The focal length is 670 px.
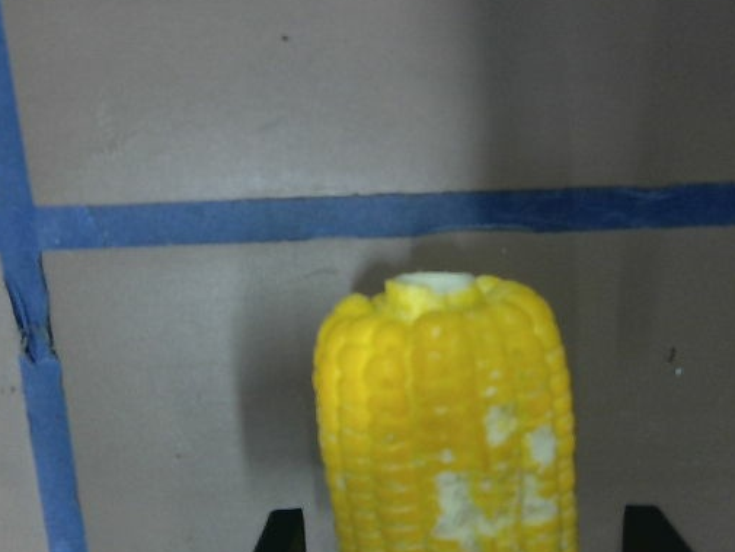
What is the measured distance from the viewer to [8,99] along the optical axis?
0.508ft

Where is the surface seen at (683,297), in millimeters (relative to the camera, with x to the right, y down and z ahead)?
(74, 5, 155)

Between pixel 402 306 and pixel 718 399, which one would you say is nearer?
pixel 402 306

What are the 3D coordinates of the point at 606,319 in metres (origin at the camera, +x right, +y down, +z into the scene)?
(0.057, 0.010, 0.157)

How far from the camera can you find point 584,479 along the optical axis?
0.542 feet

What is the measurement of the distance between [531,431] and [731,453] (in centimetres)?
7.7

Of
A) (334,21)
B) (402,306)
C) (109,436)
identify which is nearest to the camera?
(402,306)

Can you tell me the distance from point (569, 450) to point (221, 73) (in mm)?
107

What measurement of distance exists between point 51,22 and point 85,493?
0.11m

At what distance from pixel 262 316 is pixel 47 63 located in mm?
72

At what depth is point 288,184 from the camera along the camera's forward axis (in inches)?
6.10

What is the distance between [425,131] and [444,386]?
62mm

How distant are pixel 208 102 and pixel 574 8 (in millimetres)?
82

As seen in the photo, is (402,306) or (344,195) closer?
(402,306)

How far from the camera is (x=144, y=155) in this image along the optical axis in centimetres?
15.6

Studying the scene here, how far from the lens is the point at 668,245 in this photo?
0.15m

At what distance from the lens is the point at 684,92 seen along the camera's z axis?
0.479 feet

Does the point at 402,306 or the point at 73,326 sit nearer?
the point at 402,306

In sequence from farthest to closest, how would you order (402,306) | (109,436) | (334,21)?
(109,436)
(334,21)
(402,306)

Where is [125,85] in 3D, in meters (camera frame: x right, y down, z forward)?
(-0.053, -0.042, 0.153)

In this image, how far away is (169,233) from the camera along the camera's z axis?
159mm

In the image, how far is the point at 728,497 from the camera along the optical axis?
164 mm

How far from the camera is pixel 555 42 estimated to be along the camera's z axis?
0.478ft
